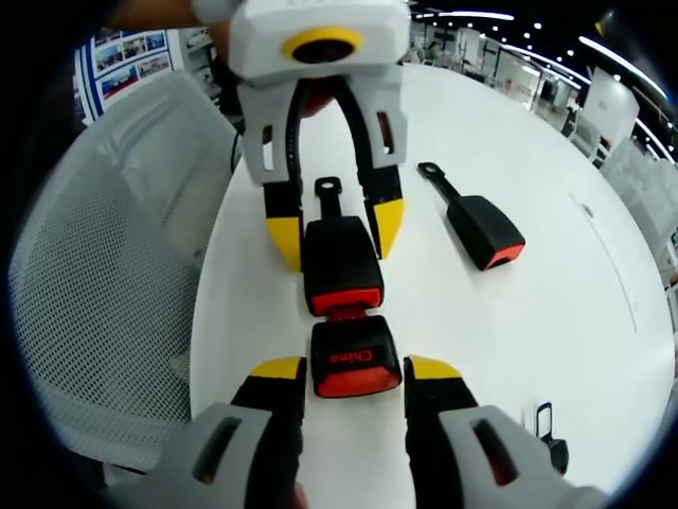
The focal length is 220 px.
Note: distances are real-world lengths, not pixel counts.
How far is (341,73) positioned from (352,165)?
0.545ft

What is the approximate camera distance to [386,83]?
3.77 inches

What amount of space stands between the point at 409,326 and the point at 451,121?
433mm

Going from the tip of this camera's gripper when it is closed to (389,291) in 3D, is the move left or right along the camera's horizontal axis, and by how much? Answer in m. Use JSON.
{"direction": "right", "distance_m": 0.028}

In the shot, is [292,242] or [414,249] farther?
[414,249]

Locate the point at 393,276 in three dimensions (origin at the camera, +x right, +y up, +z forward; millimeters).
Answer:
(36, -13, 170)

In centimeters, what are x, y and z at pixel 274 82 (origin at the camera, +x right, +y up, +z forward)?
(-3.7, 9.1, 8.4)

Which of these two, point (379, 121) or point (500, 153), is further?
point (500, 153)

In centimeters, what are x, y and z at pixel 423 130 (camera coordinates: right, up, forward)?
(13.1, 21.9, 32.1)

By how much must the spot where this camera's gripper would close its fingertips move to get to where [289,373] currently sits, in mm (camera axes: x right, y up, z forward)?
(-28, 13, -40)

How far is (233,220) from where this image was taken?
0.209 m

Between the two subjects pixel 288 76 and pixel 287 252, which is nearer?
pixel 288 76

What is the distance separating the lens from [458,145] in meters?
0.296

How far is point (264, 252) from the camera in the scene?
0.185 meters

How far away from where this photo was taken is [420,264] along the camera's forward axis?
0.175 meters

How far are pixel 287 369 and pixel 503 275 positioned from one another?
7.45 inches

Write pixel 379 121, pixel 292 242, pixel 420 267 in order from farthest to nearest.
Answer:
pixel 420 267
pixel 292 242
pixel 379 121

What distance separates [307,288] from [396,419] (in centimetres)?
10.2

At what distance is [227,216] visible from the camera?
212mm

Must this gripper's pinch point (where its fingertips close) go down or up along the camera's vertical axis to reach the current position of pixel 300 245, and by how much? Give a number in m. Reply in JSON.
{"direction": "up", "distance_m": 0.071}

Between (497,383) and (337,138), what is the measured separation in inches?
13.66

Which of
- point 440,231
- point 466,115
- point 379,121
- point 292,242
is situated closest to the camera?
point 379,121

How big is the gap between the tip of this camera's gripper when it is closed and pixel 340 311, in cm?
3.3

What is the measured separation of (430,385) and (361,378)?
0.040 metres

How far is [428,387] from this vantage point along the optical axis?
74mm

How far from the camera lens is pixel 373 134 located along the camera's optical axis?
0.115 meters

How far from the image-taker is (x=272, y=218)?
0.435 ft
